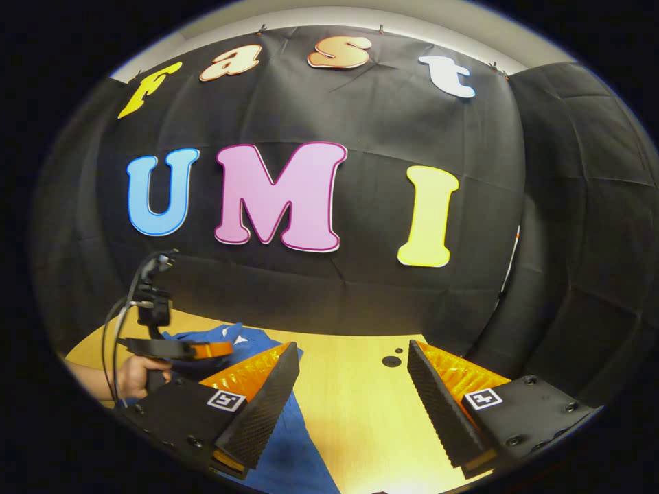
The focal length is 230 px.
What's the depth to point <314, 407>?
Roughly 14.2 in.
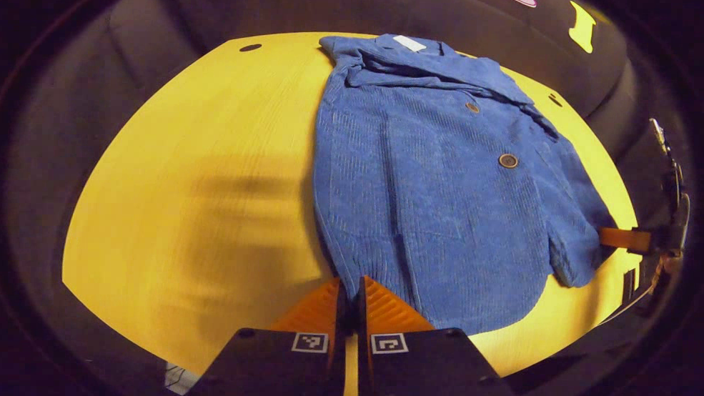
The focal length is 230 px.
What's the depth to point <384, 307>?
Roughly 4.1 in.
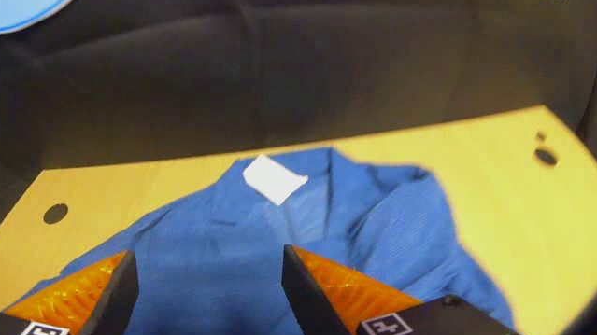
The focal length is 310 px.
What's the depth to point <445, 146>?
Roughly 18.7 in.
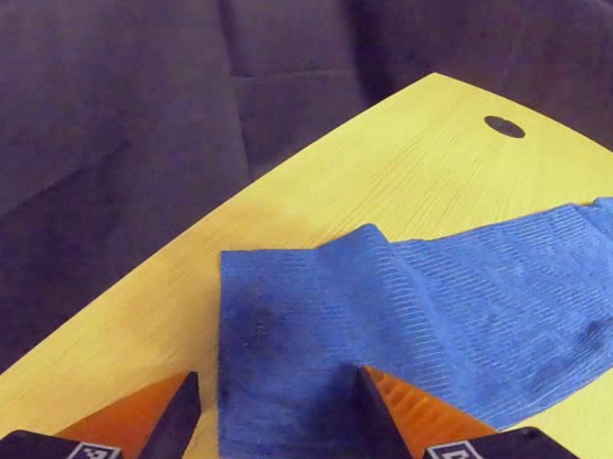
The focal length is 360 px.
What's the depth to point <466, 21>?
Roughly 14.8 in.
